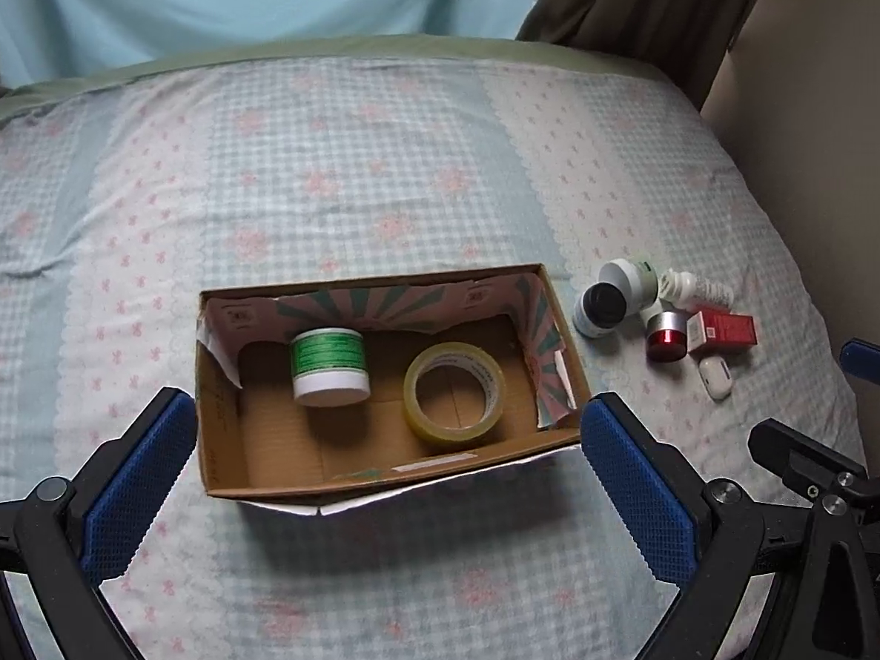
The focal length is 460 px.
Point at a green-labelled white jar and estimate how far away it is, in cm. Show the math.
Location: (330, 367)
Endpoints: (292, 371), (366, 364)
Span in pixels = √((366 − 292)² + (371 − 364)²) = 74 px
Physical span ≈ 6.5 cm
Distance = focal length × physical span ÷ span in pixels = 460 × 6.5 ÷ 74 = 40.4 cm
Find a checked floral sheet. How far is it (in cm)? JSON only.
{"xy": [354, 180], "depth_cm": 56.8}
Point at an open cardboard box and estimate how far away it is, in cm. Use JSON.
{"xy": [218, 426], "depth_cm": 33.8}
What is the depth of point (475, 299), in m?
0.438
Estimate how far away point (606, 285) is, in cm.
47.5
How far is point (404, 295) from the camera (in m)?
0.407
